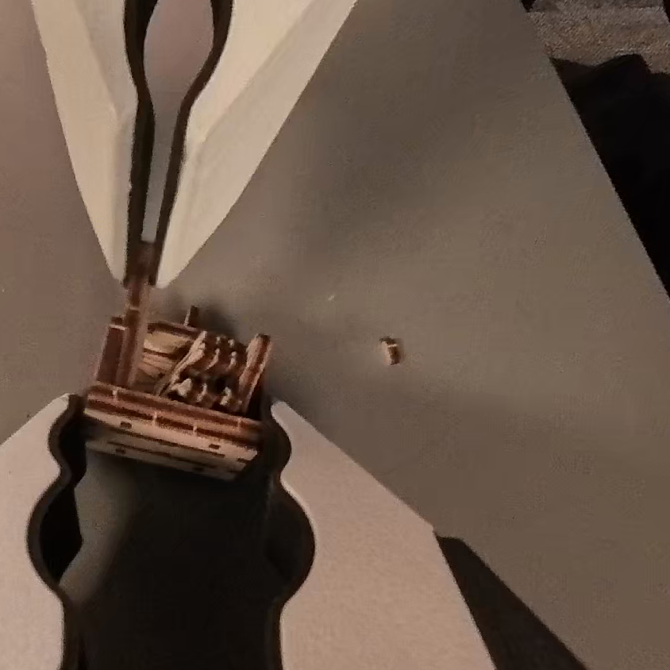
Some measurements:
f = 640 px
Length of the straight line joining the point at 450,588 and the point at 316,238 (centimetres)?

12.3

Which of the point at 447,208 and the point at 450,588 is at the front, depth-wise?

point at 450,588

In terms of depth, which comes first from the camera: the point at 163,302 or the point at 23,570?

point at 23,570

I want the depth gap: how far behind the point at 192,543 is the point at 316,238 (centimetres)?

5.5

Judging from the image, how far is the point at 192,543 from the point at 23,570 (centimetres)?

6.6

